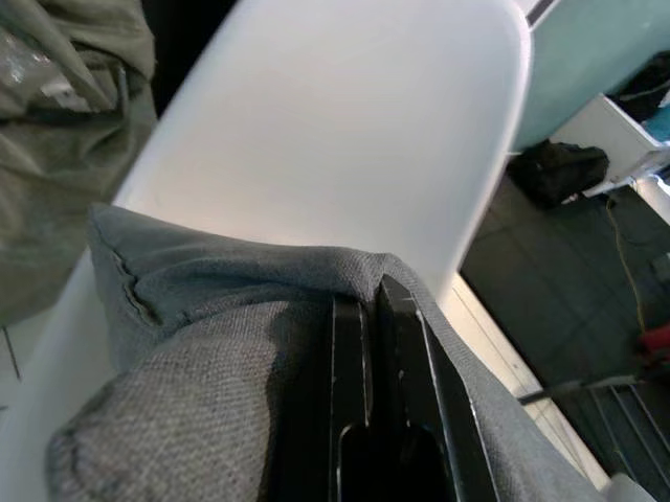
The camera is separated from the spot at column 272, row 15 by 369 millimeters.
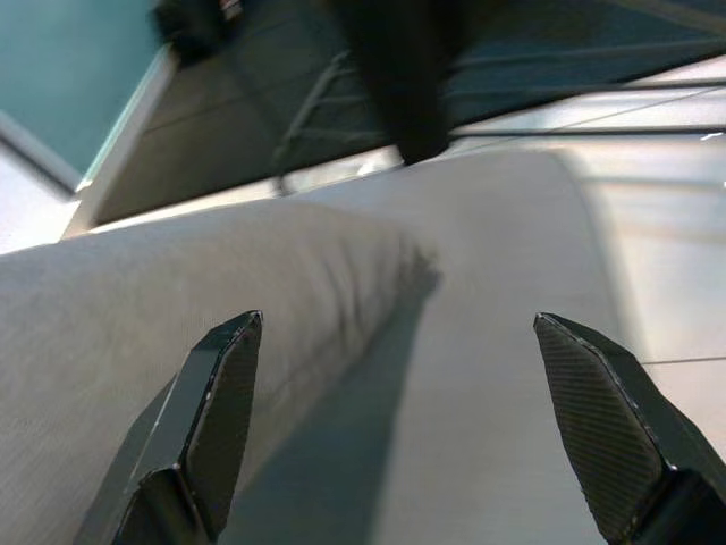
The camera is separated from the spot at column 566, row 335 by 100 millimeters.
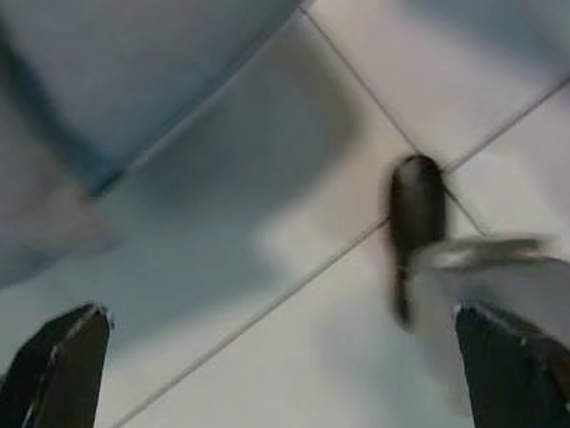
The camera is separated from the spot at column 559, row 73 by 643 millimeters.
